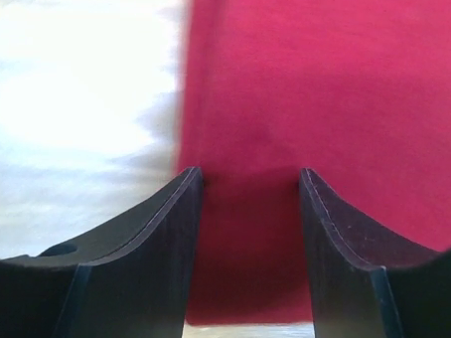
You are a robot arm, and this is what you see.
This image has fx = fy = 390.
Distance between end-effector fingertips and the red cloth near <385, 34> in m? 0.095
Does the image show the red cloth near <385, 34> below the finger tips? no
